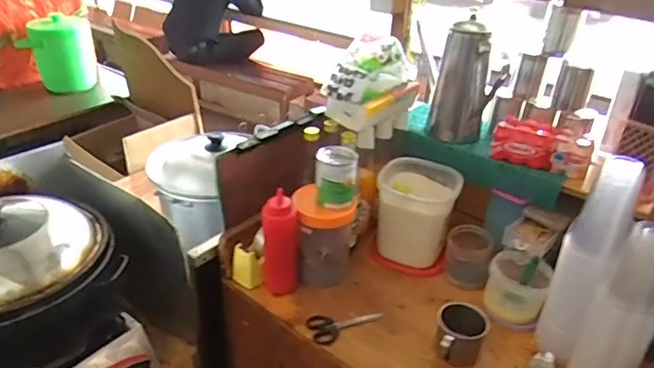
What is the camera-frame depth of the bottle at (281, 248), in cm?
101.5
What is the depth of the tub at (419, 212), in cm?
113.9
